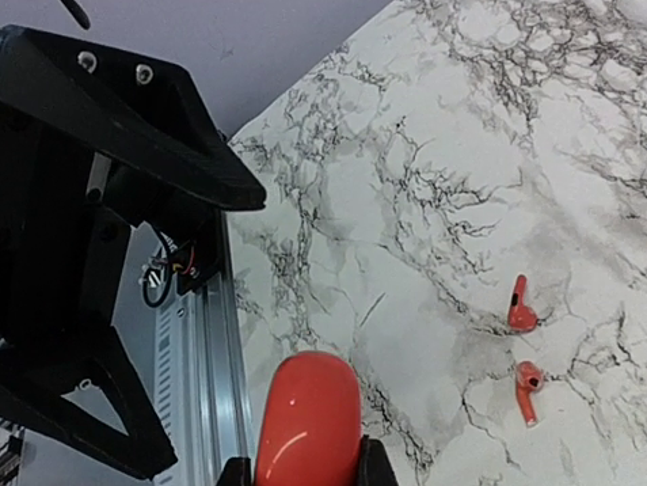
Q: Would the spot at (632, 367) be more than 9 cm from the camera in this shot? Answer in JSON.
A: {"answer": true}
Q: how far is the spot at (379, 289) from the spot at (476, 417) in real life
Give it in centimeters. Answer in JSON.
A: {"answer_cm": 12.3}
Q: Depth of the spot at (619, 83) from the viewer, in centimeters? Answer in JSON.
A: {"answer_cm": 27.9}
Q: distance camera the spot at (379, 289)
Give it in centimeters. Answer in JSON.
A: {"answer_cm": 32.9}
